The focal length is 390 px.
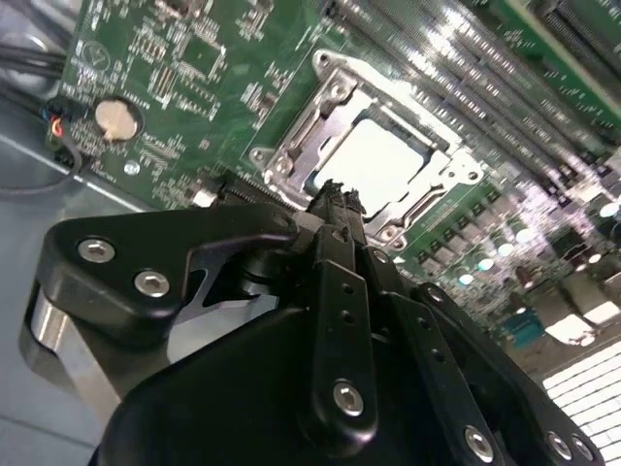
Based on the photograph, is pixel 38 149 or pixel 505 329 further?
pixel 505 329

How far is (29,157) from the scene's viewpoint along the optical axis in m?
0.192

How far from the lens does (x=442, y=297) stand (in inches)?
4.66

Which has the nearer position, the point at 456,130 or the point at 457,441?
the point at 457,441

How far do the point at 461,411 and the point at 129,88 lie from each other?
0.611ft

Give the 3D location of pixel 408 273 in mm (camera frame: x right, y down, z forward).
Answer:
(61, 26, 235)

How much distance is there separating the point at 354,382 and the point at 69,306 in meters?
0.052

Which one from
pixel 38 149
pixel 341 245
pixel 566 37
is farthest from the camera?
pixel 38 149

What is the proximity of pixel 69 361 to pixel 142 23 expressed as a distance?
14.9 centimetres

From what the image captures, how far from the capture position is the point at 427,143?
183mm

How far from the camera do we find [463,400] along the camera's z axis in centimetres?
7.3

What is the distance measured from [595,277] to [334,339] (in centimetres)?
21.2

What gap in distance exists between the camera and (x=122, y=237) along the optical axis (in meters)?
0.077

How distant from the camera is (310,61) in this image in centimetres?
16.8

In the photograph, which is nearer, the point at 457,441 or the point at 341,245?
the point at 457,441

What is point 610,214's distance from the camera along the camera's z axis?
0.193 m

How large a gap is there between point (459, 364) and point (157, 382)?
0.250ft

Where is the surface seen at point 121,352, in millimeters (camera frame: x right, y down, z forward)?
(-33, 21, 67)

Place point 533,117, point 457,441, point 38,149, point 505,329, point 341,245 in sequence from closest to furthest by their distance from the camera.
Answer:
point 457,441 < point 341,245 < point 533,117 < point 38,149 < point 505,329

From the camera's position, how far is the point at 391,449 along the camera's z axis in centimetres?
6.4

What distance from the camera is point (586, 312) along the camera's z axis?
0.209m

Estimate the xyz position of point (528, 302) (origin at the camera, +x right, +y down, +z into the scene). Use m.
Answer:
(0.135, 0.044, 0.235)

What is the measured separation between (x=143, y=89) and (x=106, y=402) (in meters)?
0.157
